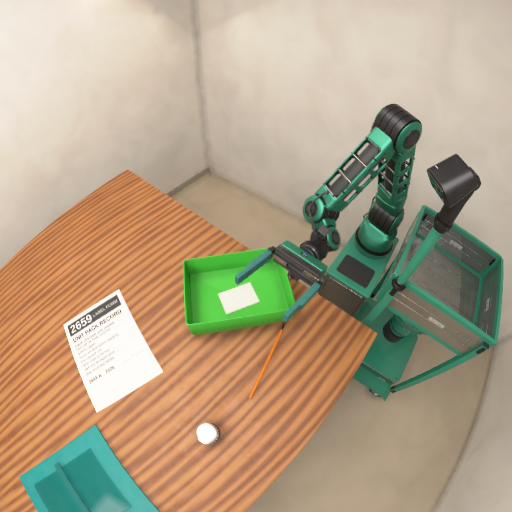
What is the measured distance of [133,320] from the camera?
0.884 metres

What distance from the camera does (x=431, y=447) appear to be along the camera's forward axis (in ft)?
3.630

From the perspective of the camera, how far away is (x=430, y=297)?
68.7cm

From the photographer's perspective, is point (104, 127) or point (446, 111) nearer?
point (446, 111)

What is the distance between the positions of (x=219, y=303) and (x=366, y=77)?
1.388 m

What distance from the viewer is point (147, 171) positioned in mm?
2054

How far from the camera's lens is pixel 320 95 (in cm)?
138.2

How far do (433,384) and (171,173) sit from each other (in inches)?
109.73

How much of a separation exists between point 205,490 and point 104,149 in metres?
2.065

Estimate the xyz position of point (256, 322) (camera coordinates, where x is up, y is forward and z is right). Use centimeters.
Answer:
(-22.3, 85.9, 0.2)

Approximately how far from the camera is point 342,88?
4.131ft

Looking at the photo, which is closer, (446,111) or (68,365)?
(68,365)

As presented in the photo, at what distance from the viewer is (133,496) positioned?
501 mm

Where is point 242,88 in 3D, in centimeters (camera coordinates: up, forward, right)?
(127.1, 170.4, -10.2)

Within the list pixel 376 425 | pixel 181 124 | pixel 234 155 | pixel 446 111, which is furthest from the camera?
pixel 234 155

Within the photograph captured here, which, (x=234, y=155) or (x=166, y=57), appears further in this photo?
(x=234, y=155)

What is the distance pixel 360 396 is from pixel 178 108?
2.559 metres

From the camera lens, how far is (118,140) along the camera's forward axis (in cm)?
165.5

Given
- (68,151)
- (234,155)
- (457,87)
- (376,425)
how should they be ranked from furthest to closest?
(234,155) > (68,151) > (376,425) > (457,87)

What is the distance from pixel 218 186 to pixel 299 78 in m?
1.397

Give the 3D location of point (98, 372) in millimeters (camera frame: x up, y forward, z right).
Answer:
(-416, 752, -562)

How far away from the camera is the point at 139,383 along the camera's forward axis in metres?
0.746

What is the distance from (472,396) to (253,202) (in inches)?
98.94
